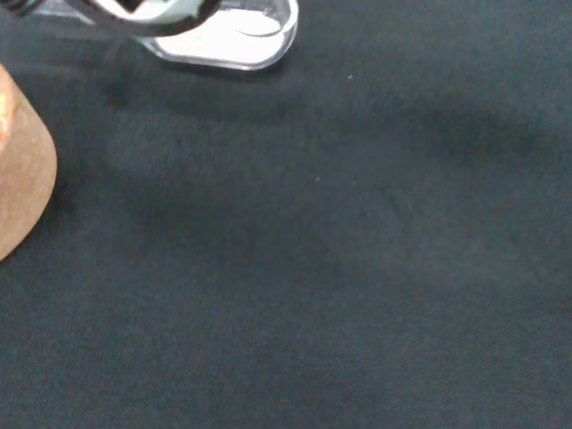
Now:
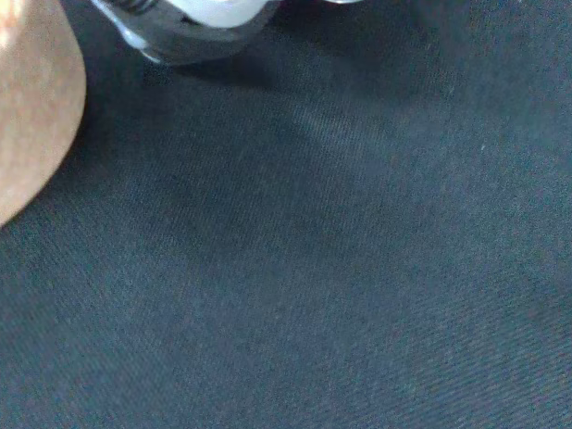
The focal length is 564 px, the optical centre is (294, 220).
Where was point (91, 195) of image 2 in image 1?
[60, 233]
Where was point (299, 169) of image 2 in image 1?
[193, 206]
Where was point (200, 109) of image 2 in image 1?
[130, 172]
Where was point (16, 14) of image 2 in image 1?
[4, 131]
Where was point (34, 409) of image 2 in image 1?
[27, 364]
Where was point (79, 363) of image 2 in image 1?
[53, 336]
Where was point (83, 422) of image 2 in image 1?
[56, 370]
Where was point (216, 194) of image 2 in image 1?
[139, 226]
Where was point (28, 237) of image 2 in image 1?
[22, 263]
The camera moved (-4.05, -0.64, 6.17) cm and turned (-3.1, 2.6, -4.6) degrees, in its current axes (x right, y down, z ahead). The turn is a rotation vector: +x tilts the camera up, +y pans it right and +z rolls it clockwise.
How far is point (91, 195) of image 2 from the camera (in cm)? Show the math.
In image 1: (60, 233)
Lens distortion: small
With the camera's turn undone = (60, 233) rotated by (3.1, -2.6, 4.6) degrees = (30, 182)
Shift in x = 30 - 91 = -61 px
Pixels from centre = 30 - 294 = -264 px
Depth = (focal length × move right - pixels from centre × move ahead) / shift = (564 × (-4.05) - (-264) × 6.17) / (-61) = (-2284.2 - (-1628.88)) / (-61) = -655.32 / (-61) = 10.7 cm
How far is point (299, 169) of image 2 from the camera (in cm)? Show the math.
In image 1: (193, 206)
Lens distortion: small
With the camera's turn undone = (193, 206) rotated by (3.1, -2.6, 4.6) degrees = (169, 166)
Shift in x = 169 - 299 = -130 px
Pixels from centre = 169 - 294 = -125 px
Depth = (focal length × move right - pixels from centre × move ahead) / shift = (564 × (-4.05) - (-125) × 6.17) / (-130) = (-2284.2 - (-771.25)) / (-130) = -1512.95 / (-130) = 11.6 cm
